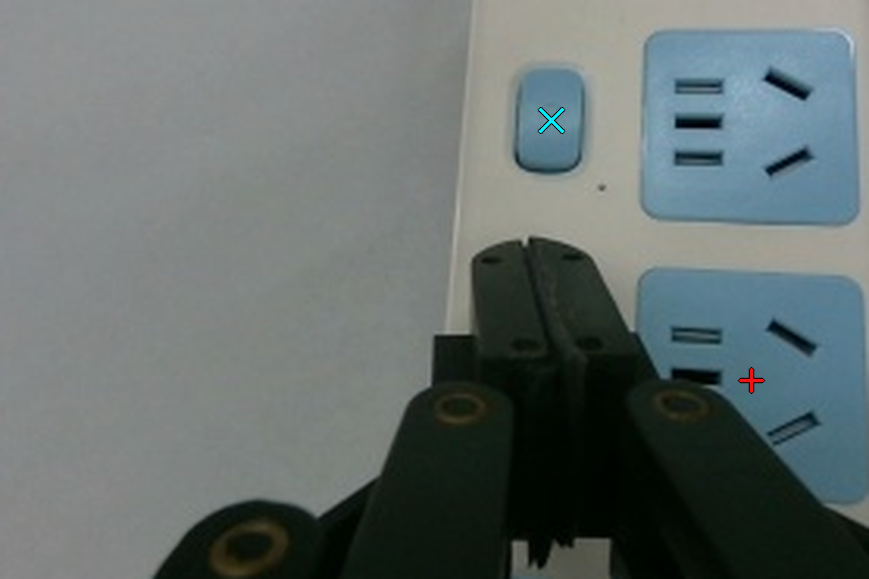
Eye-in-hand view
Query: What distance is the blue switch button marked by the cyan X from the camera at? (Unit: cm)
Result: 11.6
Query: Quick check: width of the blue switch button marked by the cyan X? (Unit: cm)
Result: 1.1
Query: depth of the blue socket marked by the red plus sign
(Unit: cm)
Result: 10.4
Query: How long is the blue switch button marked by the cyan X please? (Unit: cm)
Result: 1.8
